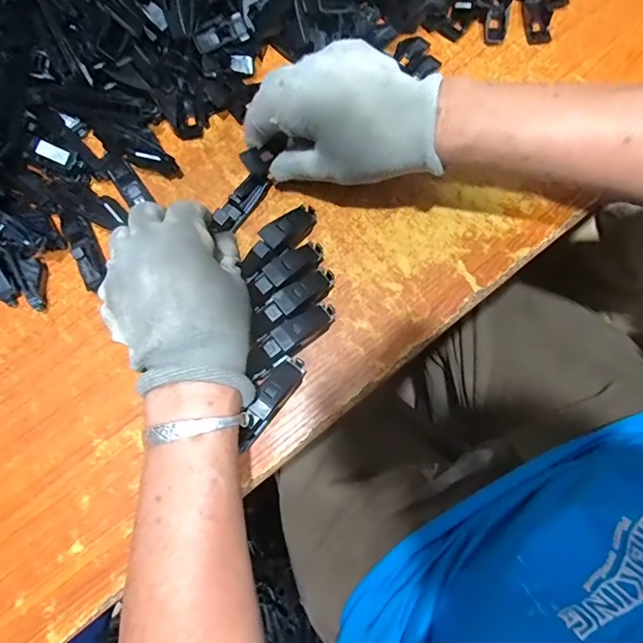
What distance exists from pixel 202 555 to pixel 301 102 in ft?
0.87

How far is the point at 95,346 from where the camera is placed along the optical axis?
1.102 ft

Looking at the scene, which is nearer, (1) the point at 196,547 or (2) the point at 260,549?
(1) the point at 196,547

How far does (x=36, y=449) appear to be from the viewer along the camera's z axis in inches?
12.59

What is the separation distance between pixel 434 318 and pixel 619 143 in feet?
0.49

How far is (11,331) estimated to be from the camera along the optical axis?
34.1cm

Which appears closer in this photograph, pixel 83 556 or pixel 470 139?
pixel 470 139

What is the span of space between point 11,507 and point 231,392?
0.613 feet

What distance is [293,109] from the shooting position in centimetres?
28.2

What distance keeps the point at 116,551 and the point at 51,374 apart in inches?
5.18

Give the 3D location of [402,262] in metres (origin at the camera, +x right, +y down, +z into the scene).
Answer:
(0.061, -0.044, 0.342)

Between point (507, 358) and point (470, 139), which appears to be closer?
point (470, 139)

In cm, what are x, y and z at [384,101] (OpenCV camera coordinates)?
(3.7, -13.1, 27.2)

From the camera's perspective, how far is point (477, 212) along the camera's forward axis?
0.35m

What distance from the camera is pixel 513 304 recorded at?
483 millimetres

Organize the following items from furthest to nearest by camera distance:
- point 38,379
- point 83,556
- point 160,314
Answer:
point 38,379 → point 83,556 → point 160,314

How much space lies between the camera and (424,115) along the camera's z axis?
0.27 m

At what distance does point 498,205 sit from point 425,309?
0.10m

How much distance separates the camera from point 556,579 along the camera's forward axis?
257mm

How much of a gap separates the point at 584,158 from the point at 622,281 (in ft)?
0.93

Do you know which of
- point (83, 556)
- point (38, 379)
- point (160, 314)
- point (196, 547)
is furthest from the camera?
point (38, 379)

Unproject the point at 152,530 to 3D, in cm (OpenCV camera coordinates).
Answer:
(-9.1, 11.3, 24.6)

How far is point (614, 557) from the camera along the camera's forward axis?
0.812 ft
